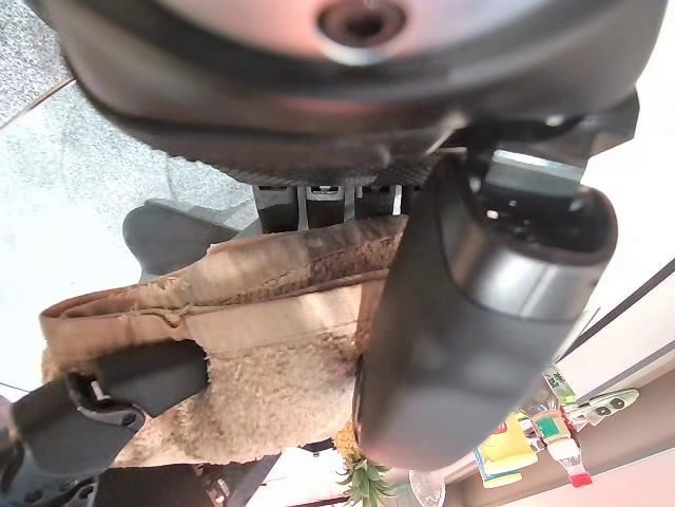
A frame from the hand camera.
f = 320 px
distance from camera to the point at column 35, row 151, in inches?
22.7 inches from the camera.
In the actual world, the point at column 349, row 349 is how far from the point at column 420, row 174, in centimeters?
~6.1 centimeters
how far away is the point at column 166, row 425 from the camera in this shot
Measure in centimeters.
Depth: 12.6 centimeters.
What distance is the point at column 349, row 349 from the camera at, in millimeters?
Roughly 109 millimeters from the viewpoint.
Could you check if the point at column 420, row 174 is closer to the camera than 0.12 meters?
yes
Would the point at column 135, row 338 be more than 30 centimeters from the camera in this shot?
no
